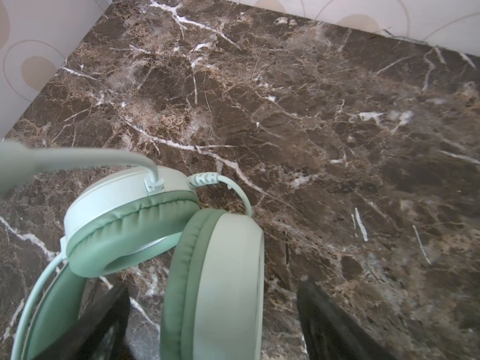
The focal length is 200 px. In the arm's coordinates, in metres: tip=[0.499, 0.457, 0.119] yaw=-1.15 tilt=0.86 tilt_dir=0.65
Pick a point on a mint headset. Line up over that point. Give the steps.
Mint headset: pixel (137, 214)
Going straight down, the gripper lands at: (212, 293)
Gap right in the picture ≈ -0.048 m
Gap up in the picture ≈ 0.039 m
Picture right, in the arm's axes = (cos(yaw), sin(yaw)) = (cos(-1.15), sin(-1.15)) = (0.408, -0.913)
Picture up, in the arm's axes = (-sin(yaw), cos(yaw)) = (0.913, 0.408)
Move = gap right · picture right + gap up · picture up = -0.048 · (0.408, -0.913) + 0.039 · (0.913, 0.408) = (0.016, 0.060) m
Goal = tip + move = (0.499, 0.457) + (0.016, 0.060) = (0.515, 0.517) m
Length of the move = √(0.016² + 0.060²) = 0.062 m
Already lined up (within 0.02 m)? 0.062 ≥ 0.02, so no
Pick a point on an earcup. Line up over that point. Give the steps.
Earcup: pixel (115, 241)
Going straight down, the gripper lands at: (212, 293)
Gap right in the picture ≈ -0.060 m
Gap up in the picture ≈ 0.023 m
Picture right, in the arm's axes = (cos(yaw), sin(yaw)) = (cos(-1.15), sin(-1.15)) = (0.408, -0.913)
Picture up, in the arm's axes = (-sin(yaw), cos(yaw)) = (0.913, 0.408)
Move = gap right · picture right + gap up · picture up = -0.060 · (0.408, -0.913) + 0.023 · (0.913, 0.408) = (-0.003, 0.064) m
Goal = tip + move = (0.499, 0.457) + (-0.003, 0.064) = (0.496, 0.521) m
Length of the move = √((-0.003)² + 0.064²) = 0.064 m
Already lined up (within 0.02 m)? 0.064 ≥ 0.02, so no
